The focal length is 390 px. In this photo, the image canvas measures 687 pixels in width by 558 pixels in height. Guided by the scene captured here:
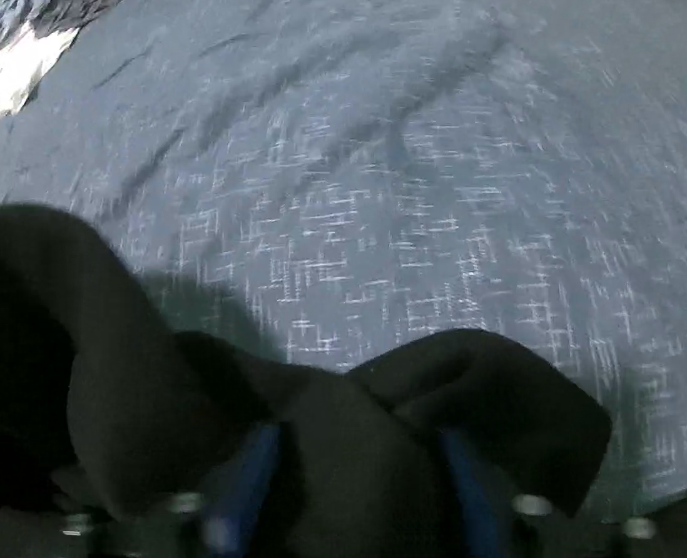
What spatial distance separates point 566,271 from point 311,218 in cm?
11.6

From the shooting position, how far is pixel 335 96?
216 mm

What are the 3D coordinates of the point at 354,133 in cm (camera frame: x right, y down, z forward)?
(0.5, -7.9, 19.8)

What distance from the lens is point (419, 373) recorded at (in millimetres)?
122

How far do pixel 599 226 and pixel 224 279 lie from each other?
6.94 inches

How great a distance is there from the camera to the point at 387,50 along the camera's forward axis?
0.239 meters

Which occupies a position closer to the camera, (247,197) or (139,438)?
(139,438)

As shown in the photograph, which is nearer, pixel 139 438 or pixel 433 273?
pixel 139 438

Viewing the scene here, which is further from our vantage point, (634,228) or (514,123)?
(514,123)

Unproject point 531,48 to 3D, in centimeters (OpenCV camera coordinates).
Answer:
(13.7, -18.1, 22.9)

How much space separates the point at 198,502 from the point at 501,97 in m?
0.242

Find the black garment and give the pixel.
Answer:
(15, 310)

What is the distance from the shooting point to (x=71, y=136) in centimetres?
26.3

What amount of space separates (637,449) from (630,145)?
173 mm

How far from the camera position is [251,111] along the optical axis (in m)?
0.222

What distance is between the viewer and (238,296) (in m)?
0.164

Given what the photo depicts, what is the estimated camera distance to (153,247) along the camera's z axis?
18.4 centimetres

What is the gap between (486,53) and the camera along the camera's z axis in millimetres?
227
